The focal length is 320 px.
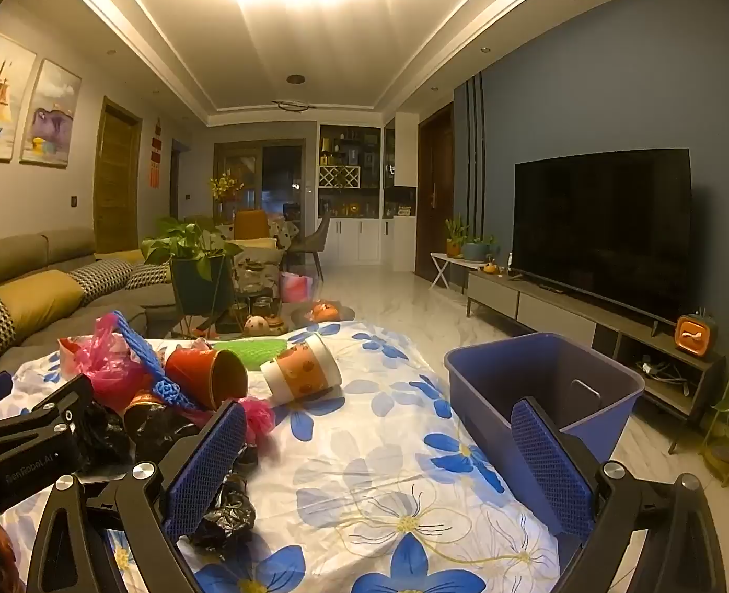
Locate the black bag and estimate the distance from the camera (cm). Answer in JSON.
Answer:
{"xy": [227, 511], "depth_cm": 18.6}

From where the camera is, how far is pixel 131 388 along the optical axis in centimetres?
29.7

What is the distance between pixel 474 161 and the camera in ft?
9.679

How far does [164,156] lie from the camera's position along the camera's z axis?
3.514 metres

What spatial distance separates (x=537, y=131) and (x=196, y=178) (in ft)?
15.743

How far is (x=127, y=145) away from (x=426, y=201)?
12.730ft

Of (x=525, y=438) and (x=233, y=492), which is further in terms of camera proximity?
(x=233, y=492)

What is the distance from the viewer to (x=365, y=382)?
0.408m

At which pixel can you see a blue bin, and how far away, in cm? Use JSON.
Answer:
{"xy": [540, 385], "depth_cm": 48.1}

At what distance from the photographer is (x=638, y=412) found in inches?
40.88

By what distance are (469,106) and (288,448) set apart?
359.0cm

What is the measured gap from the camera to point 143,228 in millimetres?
3154

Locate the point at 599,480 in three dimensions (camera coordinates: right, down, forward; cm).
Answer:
(5.4, 4.2, 5.1)

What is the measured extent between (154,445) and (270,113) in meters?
5.291

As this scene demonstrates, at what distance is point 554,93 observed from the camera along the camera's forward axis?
170.1cm

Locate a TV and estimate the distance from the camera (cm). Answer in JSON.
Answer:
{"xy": [603, 228], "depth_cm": 138.3}

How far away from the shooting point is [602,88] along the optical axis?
49.87 inches

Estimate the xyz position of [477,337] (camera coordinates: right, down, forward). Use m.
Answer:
(0.772, 0.275, 2.102)

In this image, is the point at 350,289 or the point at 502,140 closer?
the point at 502,140

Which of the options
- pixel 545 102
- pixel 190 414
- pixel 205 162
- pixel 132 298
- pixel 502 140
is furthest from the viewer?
pixel 205 162
